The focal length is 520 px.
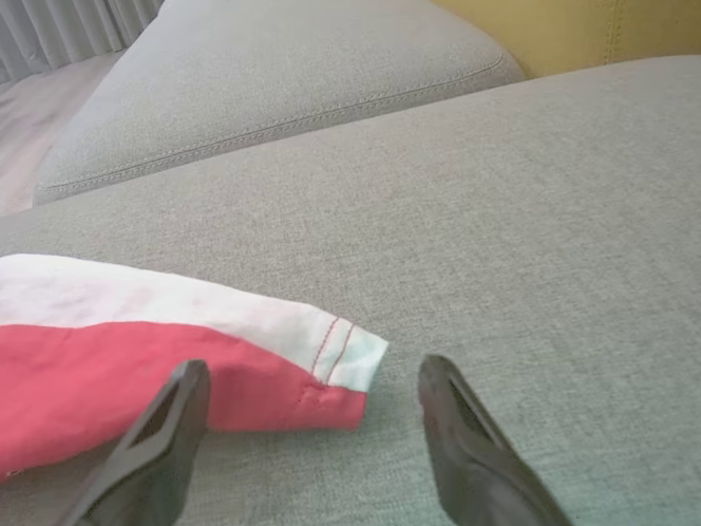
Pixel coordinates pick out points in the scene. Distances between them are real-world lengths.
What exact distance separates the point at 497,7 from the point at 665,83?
0.371m

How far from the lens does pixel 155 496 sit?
0.074 meters

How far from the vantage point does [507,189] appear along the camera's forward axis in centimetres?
24.6

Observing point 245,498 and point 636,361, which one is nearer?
point 245,498

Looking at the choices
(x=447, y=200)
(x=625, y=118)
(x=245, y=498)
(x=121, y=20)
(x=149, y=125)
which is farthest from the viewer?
(x=121, y=20)

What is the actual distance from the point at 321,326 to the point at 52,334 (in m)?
0.088

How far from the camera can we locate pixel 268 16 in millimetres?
847

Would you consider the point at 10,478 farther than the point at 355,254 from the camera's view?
No

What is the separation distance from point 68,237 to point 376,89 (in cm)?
35.1

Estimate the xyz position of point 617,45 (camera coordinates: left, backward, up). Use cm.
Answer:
(-23.7, -50.9, 19.2)

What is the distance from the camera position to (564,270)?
19.3 cm

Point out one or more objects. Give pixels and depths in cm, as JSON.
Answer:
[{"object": "white leg hem", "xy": [348, 350], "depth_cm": 14.9}]

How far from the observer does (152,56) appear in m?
0.804

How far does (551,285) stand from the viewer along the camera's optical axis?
0.615ft

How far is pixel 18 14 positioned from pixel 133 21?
2.249 feet

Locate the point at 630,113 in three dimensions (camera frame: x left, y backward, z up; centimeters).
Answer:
(-14.9, -30.0, 7.8)

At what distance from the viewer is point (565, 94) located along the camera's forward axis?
0.346 metres

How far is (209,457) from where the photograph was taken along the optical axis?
14.6 cm
